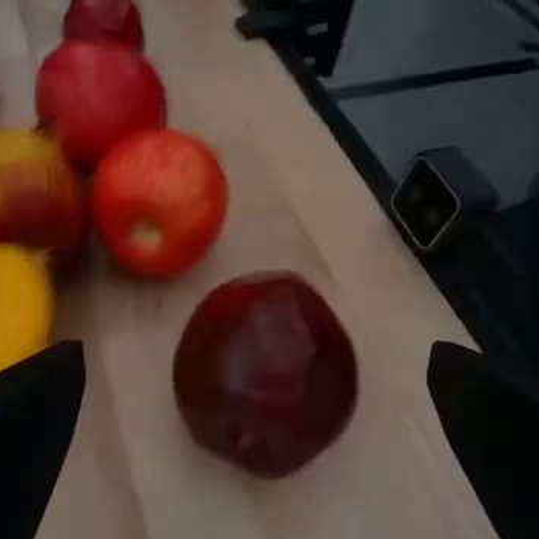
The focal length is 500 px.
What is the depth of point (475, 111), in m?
1.769
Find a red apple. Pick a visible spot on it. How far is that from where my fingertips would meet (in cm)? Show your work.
Where the fingertips would meet: at (266, 369), depth ≈ 11.0 cm
Red apple: at (264, 364), depth ≈ 18.6 cm
Ahead = object depth - fingertip depth = 18.6 - 11.0 = 7.6 cm
Right of the fingertips ≈ 0.6 cm
Down from the fingertips ≈ 1.2 cm
Distance = sqrt(ahead^2 + right^2 + down^2) = sqrt(7.6^2 + 0.6^2 + 1.2^2) = 7.7 cm
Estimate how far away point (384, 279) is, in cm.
29.7
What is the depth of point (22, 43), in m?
0.406
